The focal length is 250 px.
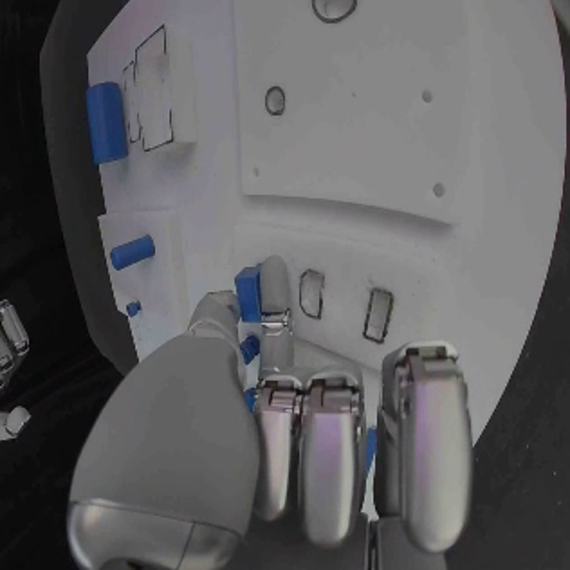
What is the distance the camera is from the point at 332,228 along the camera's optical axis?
0.409 feet

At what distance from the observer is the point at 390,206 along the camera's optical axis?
10.1 centimetres

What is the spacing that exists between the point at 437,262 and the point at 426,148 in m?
0.039

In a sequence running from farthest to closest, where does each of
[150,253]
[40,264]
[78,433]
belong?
[40,264] > [78,433] > [150,253]

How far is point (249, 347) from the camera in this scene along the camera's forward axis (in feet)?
0.553

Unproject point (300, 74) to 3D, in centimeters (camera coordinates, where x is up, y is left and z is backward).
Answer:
(7.8, -1.0, -10.3)

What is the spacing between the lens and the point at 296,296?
0.462 feet

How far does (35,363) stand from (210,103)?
1187 millimetres

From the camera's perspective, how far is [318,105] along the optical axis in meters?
0.104

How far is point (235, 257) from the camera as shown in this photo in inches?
6.13

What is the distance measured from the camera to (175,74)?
0.130m

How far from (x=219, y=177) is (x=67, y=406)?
917 mm

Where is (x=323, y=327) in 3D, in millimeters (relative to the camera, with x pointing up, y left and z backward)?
(-18, -22, -136)

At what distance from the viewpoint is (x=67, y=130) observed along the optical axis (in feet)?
0.855

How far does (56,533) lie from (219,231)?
68.8 cm

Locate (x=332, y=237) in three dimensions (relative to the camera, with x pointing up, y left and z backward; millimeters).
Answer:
(19, -24, -124)

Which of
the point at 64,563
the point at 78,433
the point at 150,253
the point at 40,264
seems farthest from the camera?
the point at 40,264

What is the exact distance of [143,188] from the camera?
7.50 inches

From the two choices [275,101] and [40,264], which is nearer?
[275,101]

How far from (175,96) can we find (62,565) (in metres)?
0.704

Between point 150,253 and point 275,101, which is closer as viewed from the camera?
point 275,101

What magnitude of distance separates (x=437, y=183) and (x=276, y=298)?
87 mm
